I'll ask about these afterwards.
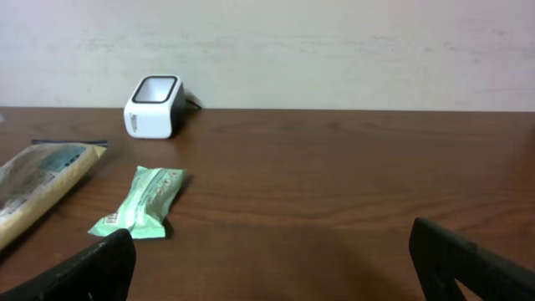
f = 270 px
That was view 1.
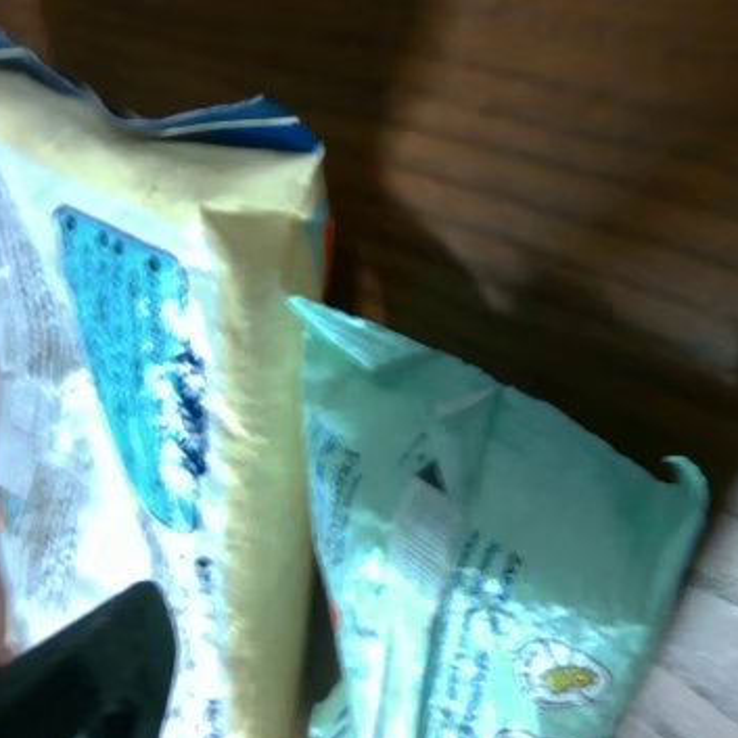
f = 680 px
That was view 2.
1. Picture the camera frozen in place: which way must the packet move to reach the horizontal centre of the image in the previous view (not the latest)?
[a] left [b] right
[b] right
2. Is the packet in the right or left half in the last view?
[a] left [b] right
[b] right
